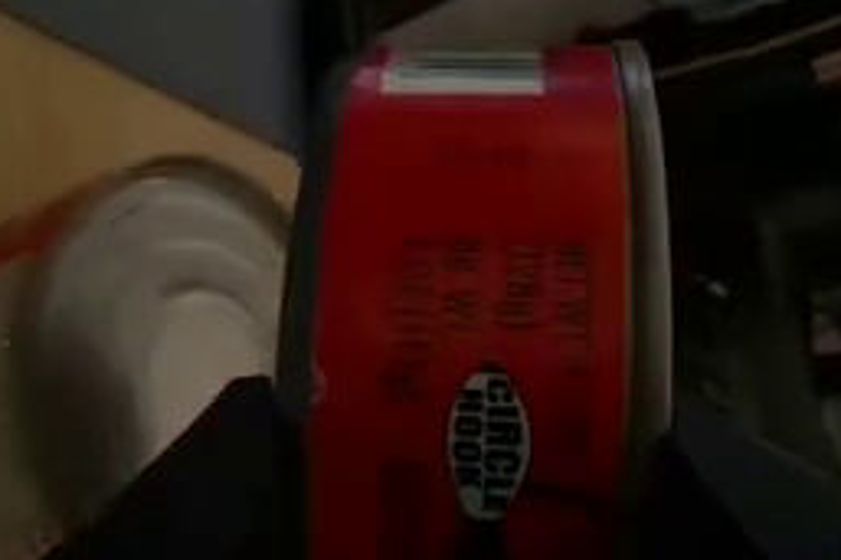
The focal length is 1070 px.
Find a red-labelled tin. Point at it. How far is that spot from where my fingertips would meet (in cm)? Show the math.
Where the fingertips would meet: at (432, 419), depth ≈ 10.9 cm
Red-labelled tin: at (479, 286), depth ≈ 9.1 cm
Ahead = object depth - fingertip depth = 9.1 - 10.9 = -1.8 cm
Right of the fingertips ≈ 0.2 cm
Down from the fingertips ≈ -1.4 cm
Total distance = √(ahead² + right² + down²) = √((-1.8)² + 0.2² + (-1.4)²) = 2.3 cm
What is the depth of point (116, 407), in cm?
16.1
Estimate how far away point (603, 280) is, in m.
0.090
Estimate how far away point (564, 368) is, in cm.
8.8
